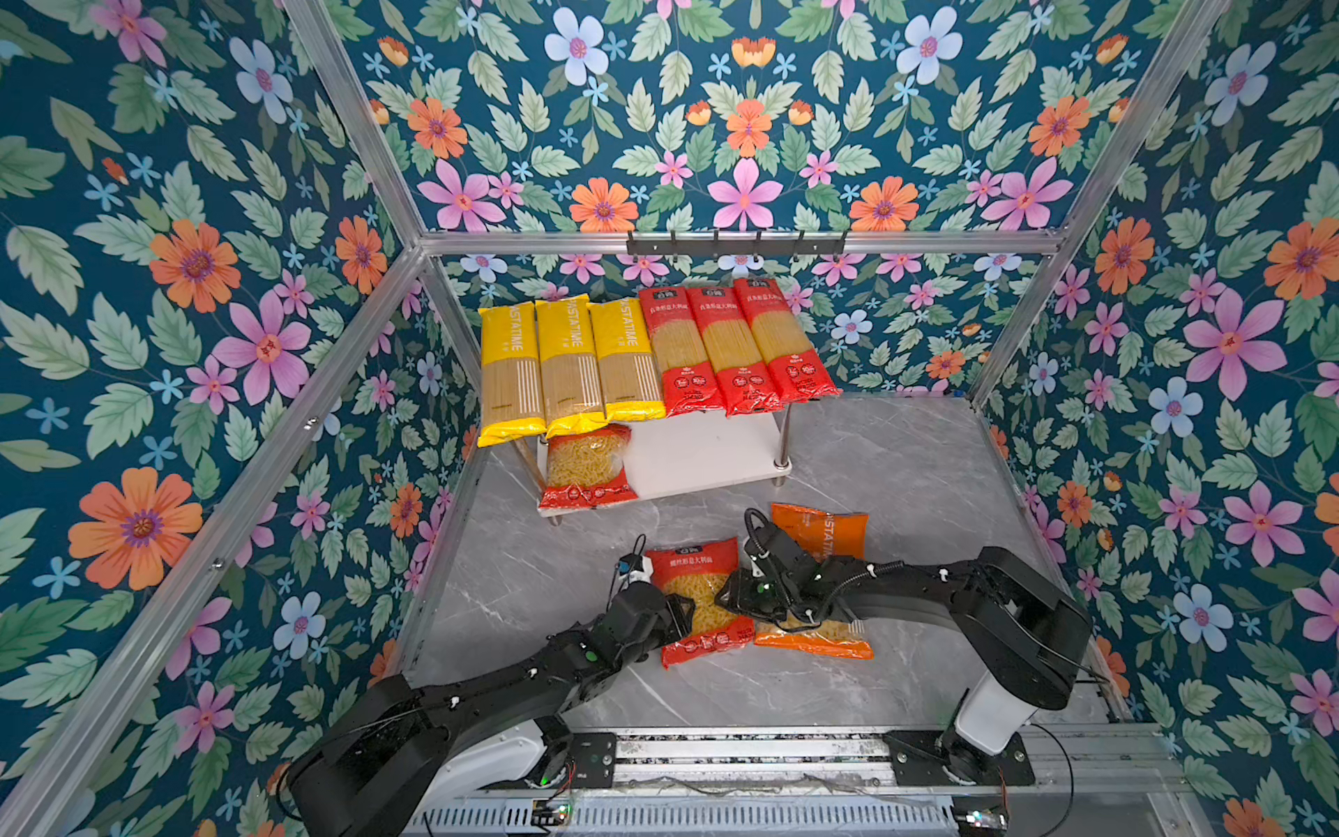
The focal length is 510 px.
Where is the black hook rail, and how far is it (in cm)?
(672, 247), 93.6 cm
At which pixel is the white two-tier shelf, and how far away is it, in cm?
(669, 457), 102.4 cm
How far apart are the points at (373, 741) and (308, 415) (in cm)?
43.3
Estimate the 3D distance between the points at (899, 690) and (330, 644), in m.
0.888
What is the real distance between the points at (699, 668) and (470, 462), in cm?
70.9
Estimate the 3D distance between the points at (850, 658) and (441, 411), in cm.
93.6
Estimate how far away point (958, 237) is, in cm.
95.5
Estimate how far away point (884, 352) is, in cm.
117.9
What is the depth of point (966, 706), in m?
0.630
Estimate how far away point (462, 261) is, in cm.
99.8
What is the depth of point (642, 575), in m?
0.809
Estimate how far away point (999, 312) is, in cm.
108.7
